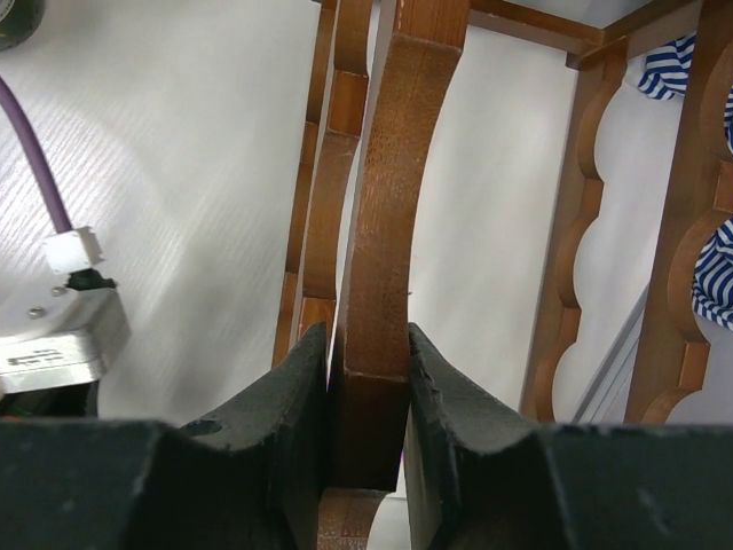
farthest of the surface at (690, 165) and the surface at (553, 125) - the surface at (553, 125)
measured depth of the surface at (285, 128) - 349 millimeters
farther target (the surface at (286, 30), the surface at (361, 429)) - the surface at (286, 30)
